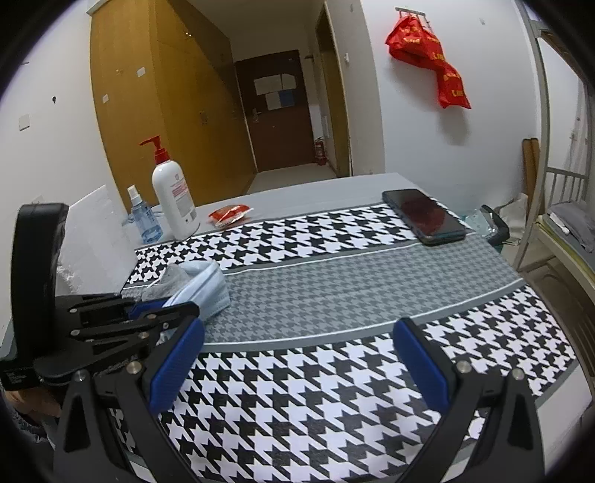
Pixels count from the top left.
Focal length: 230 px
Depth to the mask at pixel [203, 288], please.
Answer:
8in
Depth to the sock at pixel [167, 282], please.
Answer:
9in
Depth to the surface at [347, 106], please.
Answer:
64in
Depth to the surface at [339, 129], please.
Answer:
94in
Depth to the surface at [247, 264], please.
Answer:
11in
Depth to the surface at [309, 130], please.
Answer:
132in
